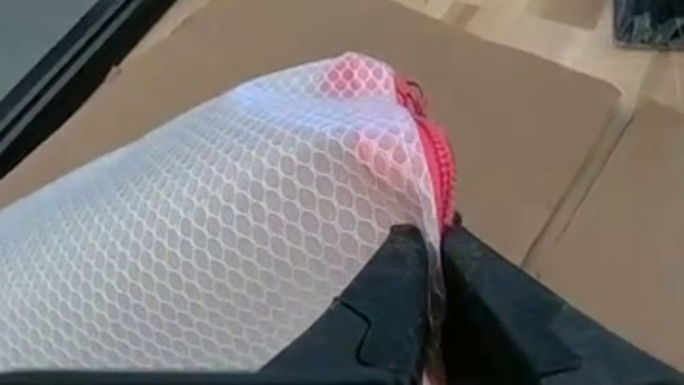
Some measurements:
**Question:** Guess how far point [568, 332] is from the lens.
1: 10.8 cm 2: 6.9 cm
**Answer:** 2

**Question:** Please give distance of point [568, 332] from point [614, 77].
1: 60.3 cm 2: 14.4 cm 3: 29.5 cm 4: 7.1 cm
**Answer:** 3

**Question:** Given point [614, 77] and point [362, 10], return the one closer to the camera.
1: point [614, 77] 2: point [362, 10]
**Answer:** 1

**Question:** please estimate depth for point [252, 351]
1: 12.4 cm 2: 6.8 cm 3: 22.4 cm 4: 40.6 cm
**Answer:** 1

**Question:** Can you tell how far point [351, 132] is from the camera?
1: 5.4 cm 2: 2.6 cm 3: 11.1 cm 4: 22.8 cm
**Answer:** 3

